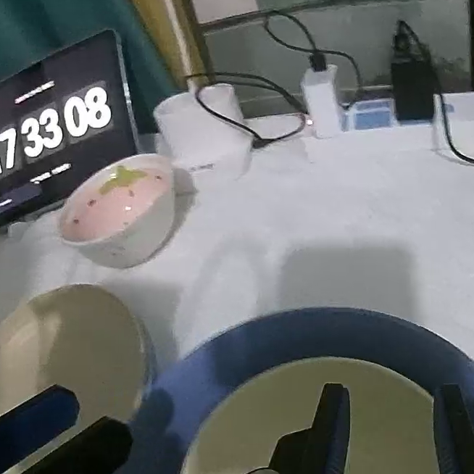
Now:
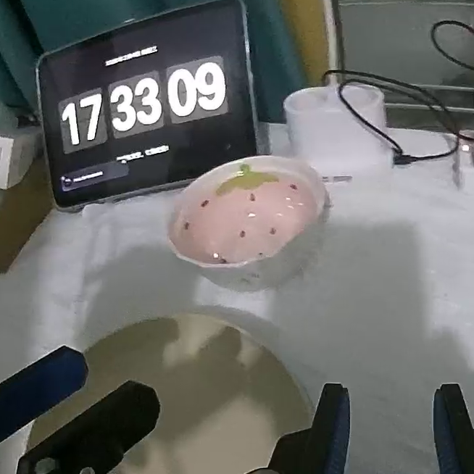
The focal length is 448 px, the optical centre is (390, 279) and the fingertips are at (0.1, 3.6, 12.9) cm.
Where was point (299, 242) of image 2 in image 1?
[159, 217]
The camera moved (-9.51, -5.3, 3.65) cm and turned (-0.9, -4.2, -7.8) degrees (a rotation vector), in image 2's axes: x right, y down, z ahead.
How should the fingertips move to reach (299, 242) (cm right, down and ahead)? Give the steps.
Same point in image 1: (159, 217)
Lens distortion: too large to triangulate
Depth by eye ~ 29.2 cm
Right of the camera = (x - centre x) * depth / focal length = (299 - 390) * 29.2 / 448 = -5.9 cm
Down from the camera = (y - centre y) * depth / focal length = (242 - 279) * 29.2 / 448 = -2.4 cm
Offset = (right, down, depth) - fingertips = (-5.9, -2.4, 29.2) - (0.1, 3.6, 12.9) = (-6.0, -6.0, 16.3) cm
Between the fingers? no
